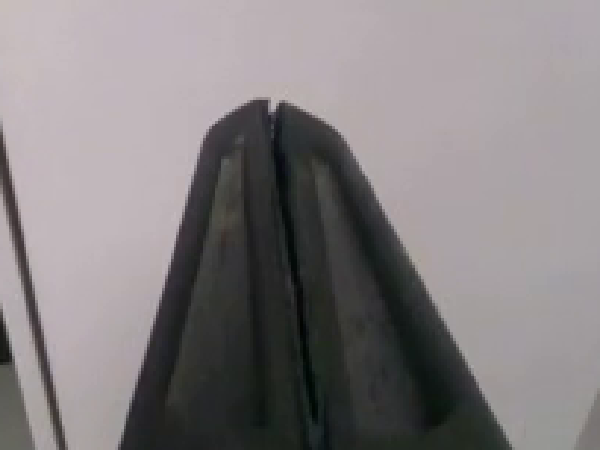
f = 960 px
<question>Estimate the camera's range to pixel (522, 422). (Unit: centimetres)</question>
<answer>47.3 cm</answer>
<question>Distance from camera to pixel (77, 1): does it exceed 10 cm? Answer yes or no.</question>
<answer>yes</answer>
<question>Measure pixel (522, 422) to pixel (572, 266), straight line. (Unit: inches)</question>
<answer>4.1 in</answer>
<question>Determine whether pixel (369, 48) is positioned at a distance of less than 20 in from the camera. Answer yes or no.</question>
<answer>yes</answer>
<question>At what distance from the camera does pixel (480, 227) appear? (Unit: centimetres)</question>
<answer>37.7 cm</answer>
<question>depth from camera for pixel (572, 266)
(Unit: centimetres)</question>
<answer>40.0 cm</answer>
